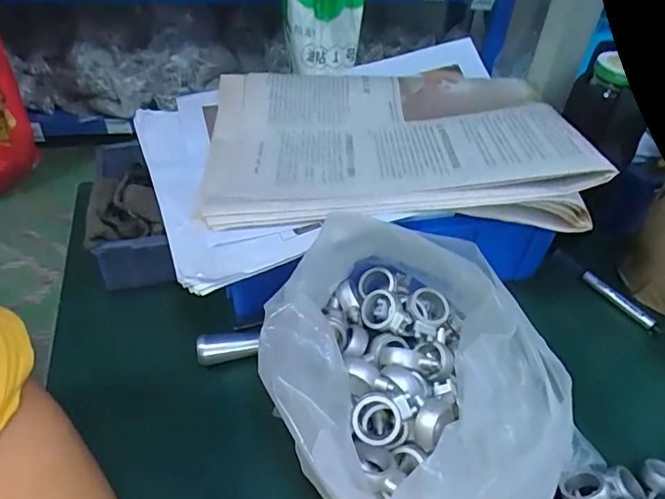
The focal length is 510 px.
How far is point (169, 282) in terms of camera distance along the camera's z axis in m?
0.424

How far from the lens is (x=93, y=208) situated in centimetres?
41.0

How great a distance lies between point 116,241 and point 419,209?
0.755ft

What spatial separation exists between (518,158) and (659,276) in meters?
0.177

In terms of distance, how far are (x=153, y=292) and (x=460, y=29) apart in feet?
5.073

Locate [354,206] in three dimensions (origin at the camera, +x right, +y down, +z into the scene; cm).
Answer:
(1.4, -2.8, 33.0)

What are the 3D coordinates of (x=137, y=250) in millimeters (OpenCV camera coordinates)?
(-151, 1, 393)

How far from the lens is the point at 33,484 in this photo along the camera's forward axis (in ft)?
0.792

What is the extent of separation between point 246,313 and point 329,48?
1.145 metres

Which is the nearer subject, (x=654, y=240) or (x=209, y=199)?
(x=209, y=199)

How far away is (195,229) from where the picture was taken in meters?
0.340

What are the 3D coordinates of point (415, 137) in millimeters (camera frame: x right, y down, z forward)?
(64, -87, 393)

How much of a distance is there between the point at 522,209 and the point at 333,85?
20.0cm

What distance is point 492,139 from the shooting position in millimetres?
375

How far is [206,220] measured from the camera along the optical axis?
13.33 inches

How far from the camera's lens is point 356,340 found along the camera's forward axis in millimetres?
311

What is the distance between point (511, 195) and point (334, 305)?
0.137 meters

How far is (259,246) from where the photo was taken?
1.072 feet

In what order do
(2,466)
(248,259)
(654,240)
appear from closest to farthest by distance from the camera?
(2,466) → (248,259) → (654,240)

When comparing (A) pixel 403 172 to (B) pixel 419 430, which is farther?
(A) pixel 403 172

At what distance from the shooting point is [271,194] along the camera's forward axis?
35.3 cm

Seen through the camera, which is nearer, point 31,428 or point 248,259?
point 31,428

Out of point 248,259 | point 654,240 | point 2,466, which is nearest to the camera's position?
point 2,466
